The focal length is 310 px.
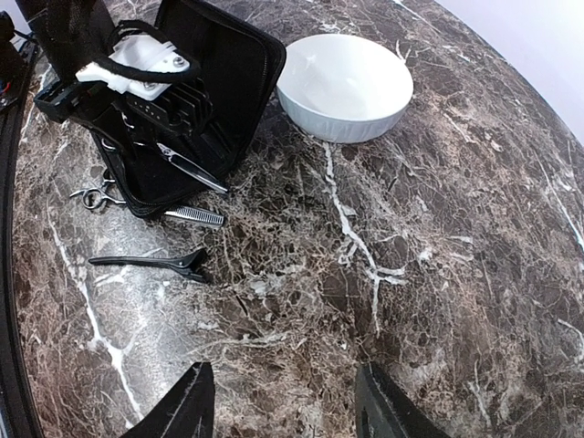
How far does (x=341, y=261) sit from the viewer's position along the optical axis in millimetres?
240

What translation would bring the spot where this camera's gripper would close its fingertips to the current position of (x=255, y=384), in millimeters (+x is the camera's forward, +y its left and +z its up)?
(111, 21, -67)

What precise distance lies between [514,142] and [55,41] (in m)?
0.437

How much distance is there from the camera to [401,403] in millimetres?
65

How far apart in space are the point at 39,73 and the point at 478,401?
72.4cm

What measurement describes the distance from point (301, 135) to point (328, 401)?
230 mm

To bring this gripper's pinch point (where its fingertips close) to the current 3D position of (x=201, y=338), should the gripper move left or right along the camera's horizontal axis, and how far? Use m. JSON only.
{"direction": "left", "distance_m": 0.063}

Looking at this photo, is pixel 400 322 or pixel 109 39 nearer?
pixel 109 39

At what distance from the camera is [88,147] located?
30.1 cm

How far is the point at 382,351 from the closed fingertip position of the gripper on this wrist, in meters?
0.145

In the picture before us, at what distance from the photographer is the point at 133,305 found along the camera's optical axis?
0.754 ft

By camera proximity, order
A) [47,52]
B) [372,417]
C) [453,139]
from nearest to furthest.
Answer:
[372,417] < [47,52] < [453,139]

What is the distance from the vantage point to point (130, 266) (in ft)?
0.798

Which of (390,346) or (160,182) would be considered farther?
(160,182)

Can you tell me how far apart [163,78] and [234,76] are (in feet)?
0.356

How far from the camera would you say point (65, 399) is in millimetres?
194

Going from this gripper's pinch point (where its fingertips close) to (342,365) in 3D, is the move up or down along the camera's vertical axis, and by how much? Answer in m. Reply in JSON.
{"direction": "down", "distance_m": 0.054}

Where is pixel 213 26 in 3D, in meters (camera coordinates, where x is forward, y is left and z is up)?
(0.243, 0.064, 0.177)

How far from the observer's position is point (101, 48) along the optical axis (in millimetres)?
162

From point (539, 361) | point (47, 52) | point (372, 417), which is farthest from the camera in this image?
point (539, 361)

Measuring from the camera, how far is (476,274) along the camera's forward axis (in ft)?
0.753

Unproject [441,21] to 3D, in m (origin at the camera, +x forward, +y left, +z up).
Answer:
(0.385, -0.250, 0.315)

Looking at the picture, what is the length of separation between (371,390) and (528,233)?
0.272 m

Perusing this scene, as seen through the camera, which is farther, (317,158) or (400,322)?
(317,158)

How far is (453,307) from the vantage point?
22.0cm

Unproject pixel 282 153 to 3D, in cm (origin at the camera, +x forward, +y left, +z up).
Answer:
(28.3, 0.1, 6.1)

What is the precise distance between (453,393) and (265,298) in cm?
16.8
